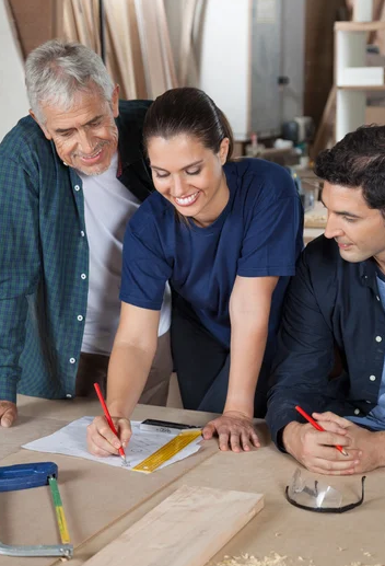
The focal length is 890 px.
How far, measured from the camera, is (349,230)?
187 cm

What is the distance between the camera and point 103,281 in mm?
2452

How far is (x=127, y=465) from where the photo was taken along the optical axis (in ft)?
5.98

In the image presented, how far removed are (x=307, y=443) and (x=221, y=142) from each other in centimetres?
68

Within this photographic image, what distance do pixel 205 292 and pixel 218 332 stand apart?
0.62 feet

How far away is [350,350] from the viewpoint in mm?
2003

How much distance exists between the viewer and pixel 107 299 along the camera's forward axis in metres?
2.47

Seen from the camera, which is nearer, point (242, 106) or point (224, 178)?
point (224, 178)

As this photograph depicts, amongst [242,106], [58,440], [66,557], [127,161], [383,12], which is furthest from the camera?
[383,12]

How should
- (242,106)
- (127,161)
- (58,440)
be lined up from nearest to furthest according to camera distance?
(58,440) → (127,161) → (242,106)

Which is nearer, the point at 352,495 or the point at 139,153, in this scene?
the point at 352,495

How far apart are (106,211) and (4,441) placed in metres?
0.70

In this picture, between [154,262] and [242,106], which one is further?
[242,106]

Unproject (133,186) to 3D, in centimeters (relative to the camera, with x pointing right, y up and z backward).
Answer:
(-16, 26, -238)

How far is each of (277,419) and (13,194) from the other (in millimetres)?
839

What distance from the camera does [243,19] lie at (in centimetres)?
588

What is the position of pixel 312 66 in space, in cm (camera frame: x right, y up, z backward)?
(103, 186, -760)

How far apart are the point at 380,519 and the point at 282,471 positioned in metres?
0.28

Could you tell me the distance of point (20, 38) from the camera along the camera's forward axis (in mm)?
3369

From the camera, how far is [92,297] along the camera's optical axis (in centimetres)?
246

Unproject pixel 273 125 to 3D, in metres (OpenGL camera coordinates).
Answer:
(0.61, 1.18, -6.61)

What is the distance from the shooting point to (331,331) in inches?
80.5

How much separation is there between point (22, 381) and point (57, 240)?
0.42 meters
